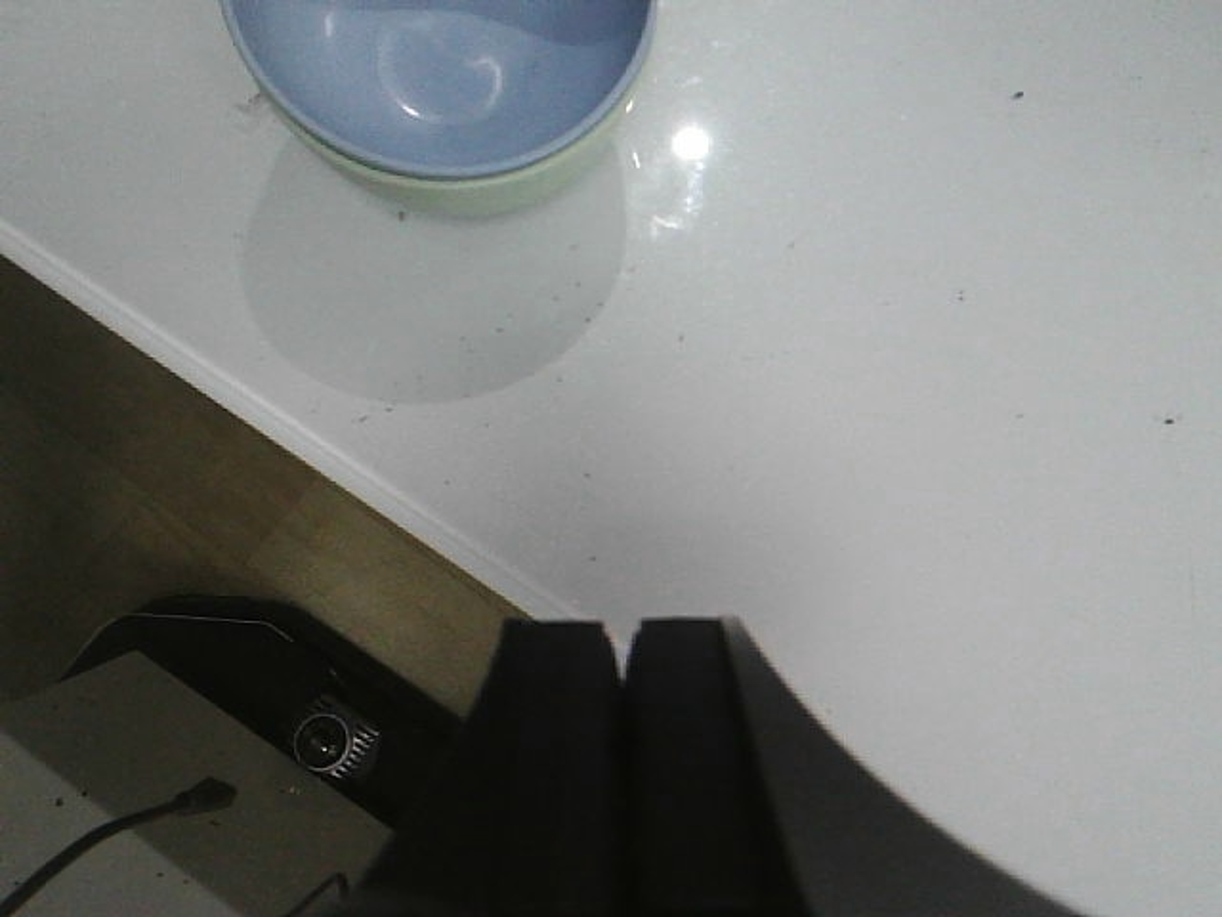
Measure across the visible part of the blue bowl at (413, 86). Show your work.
True size ~ 11.1 cm
Opposite edges: (262, 89), (627, 89)
Size in pixels = 627 - 262 = 365 px
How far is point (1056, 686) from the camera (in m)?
0.31
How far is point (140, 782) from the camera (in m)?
0.69
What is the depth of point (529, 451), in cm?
32.9
